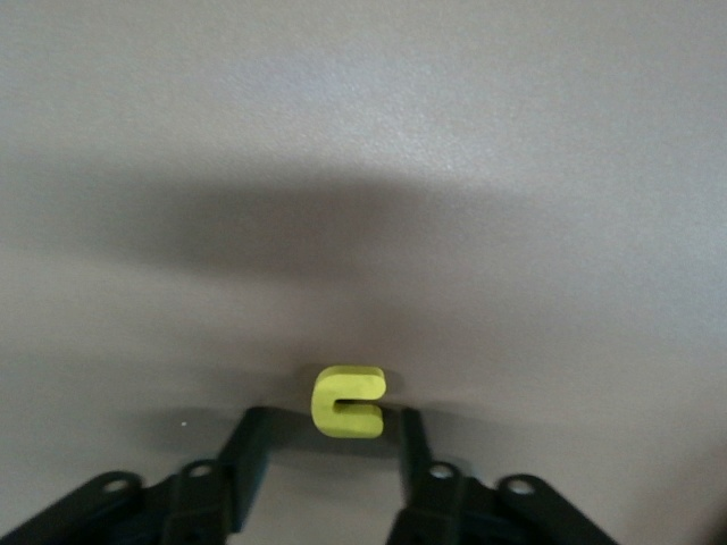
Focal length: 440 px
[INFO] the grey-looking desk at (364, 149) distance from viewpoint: 13.7 centimeters.
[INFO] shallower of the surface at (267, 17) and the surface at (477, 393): The surface at (267, 17).
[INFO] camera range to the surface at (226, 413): 15.3 centimeters.
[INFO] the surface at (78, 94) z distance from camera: 13.1 centimeters.
